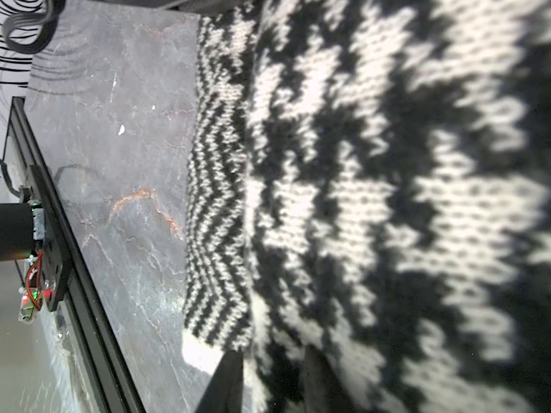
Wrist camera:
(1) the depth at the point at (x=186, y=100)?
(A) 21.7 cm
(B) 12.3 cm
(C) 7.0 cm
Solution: A
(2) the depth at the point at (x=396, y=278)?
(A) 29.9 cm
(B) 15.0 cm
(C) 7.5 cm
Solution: C
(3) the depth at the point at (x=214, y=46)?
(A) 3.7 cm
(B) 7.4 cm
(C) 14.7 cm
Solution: C
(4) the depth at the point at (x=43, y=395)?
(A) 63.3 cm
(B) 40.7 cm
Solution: B
